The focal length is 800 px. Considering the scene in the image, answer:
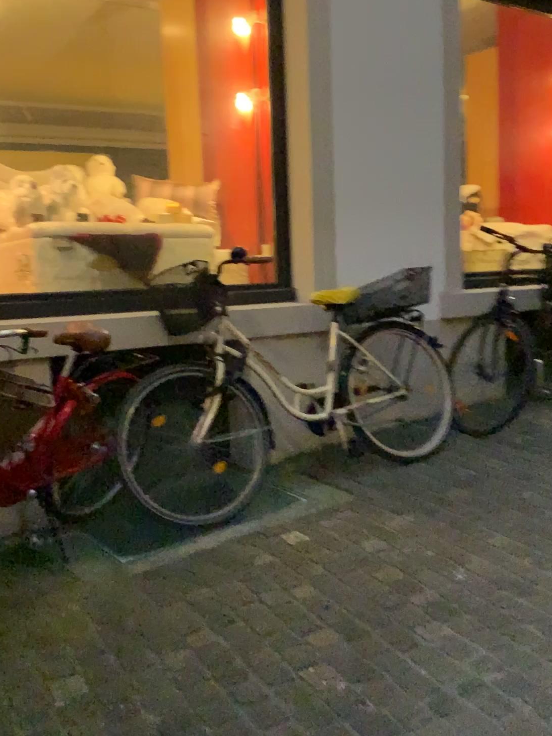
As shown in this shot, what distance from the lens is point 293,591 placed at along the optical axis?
2711 mm

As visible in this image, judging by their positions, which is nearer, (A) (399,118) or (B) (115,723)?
(B) (115,723)

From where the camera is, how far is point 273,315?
402 cm

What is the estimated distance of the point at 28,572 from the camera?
115 inches

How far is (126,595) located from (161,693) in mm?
613

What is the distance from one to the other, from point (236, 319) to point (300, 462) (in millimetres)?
793

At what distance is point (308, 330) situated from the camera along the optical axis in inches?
159

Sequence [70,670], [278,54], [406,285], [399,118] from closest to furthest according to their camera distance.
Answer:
[70,670] < [406,285] < [278,54] < [399,118]

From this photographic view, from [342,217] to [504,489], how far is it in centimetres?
166

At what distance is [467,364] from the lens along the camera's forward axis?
15.0 feet

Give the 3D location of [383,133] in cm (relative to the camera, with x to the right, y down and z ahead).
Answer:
(59, -129, 441)

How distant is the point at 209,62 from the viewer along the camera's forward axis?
4772mm

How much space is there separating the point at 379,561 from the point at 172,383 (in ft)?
3.95

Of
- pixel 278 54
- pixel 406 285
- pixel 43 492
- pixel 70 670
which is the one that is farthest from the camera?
pixel 278 54

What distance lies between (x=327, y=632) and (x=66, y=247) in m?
2.23

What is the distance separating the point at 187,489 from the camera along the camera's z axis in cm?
337

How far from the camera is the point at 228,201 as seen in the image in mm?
4832

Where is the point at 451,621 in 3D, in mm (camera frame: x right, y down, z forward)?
(539, 777, 2468)

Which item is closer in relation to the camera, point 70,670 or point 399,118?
point 70,670

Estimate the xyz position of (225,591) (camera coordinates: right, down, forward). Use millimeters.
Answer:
(-175, 765, 2746)

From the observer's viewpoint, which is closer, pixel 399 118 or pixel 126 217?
pixel 126 217

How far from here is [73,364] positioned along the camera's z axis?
360cm

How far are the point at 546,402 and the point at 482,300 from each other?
763mm
